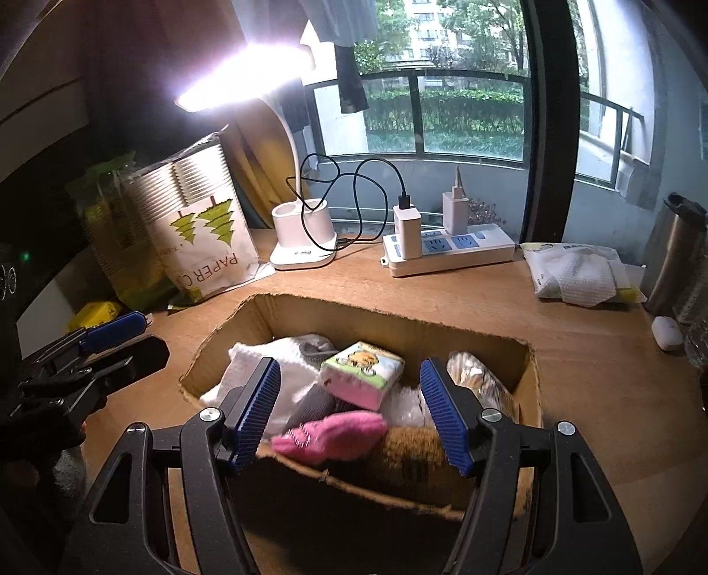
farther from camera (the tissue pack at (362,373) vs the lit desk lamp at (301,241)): The lit desk lamp.
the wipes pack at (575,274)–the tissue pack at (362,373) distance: 11.7 inches.
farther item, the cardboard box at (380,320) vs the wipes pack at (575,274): The wipes pack.
